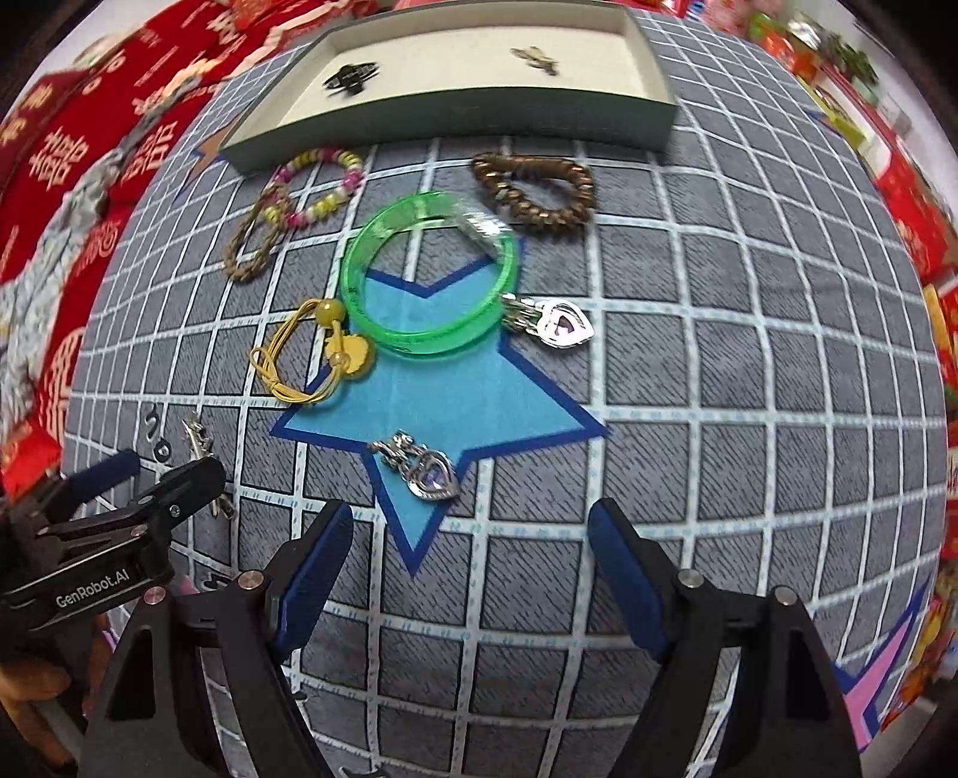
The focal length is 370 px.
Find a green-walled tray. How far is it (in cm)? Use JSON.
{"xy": [449, 117], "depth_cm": 15.0}
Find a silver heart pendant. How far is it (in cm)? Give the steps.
Pixel: (429, 470)
Edge pixels: (392, 435), (452, 499)
Size in the image = sqrt((452 - 392)^2 + (499 - 435)^2) = 88 px
Physical size: about 3.2 cm
Depth = focal length * physical size / size in the image = 370 * 3.2 / 88 = 13.5 cm
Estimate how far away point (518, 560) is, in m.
0.122
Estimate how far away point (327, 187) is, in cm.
17.3
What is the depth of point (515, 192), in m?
0.136
